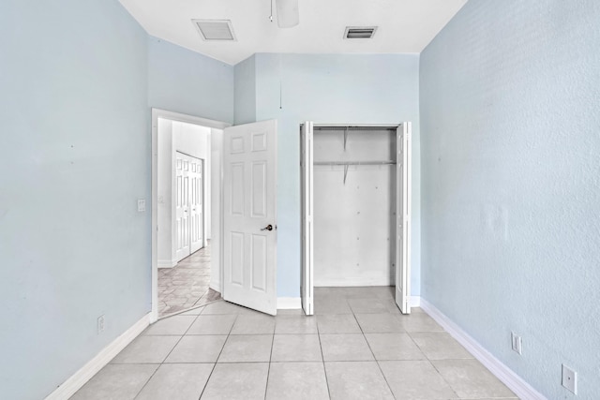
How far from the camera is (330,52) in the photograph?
3.34 m

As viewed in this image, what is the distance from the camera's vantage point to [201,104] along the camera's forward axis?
3.36 m

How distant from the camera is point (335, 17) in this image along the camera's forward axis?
105 inches

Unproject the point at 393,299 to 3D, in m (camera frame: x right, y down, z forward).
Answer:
(1.13, 1.21, 3.62)

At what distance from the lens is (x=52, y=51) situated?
1.81 metres

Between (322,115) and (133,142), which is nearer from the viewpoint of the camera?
(133,142)

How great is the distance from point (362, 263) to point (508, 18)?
119 inches

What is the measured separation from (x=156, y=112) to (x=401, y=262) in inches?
118

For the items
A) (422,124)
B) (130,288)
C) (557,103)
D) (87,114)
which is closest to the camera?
(557,103)

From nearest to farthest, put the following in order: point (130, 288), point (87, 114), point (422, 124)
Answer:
point (87, 114) → point (130, 288) → point (422, 124)

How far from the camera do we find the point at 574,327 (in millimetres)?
1536

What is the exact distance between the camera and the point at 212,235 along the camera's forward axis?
4070mm

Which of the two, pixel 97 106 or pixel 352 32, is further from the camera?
pixel 352 32

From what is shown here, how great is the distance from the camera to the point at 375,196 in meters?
4.07

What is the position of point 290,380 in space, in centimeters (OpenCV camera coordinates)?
(-7, 124, 205)

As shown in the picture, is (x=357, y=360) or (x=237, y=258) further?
(x=237, y=258)

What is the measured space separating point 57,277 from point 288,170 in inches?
85.9

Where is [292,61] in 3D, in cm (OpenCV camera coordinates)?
(-8, -156, 335)

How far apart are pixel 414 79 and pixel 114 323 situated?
379 centimetres

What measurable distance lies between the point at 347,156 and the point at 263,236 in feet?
5.39

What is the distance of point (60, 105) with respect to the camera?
1871 mm

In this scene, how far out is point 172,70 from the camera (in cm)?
312

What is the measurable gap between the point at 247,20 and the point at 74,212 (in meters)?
2.14
